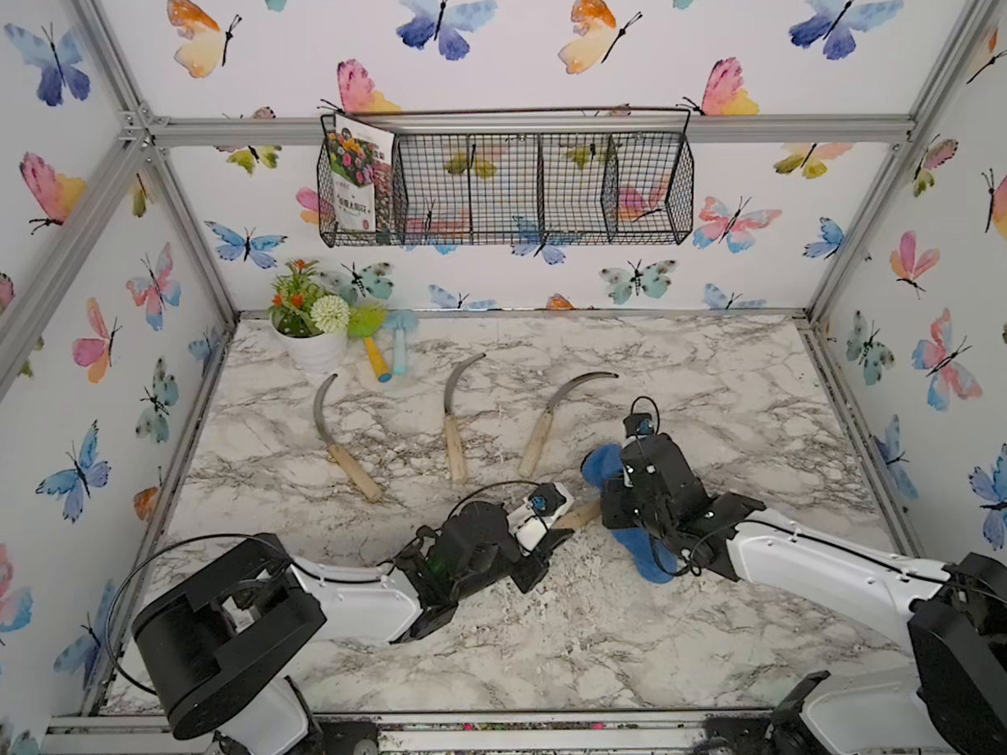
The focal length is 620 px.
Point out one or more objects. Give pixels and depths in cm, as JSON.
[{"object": "potted artificial plant", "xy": [309, 320], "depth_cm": 102.5}, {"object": "colourful booklet in basket", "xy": [359, 155], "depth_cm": 89.1}, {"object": "black wire basket", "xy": [628, 172], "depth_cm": 98.6}, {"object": "green yellow toy brush", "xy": [366, 323], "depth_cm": 119.7}]
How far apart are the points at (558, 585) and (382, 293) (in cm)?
65.8
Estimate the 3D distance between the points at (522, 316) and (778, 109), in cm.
56.0
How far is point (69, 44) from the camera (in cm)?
82.1
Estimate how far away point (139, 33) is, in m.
0.869
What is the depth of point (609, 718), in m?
0.784
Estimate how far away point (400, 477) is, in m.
1.003
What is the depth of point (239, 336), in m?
1.199
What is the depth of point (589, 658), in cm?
83.0
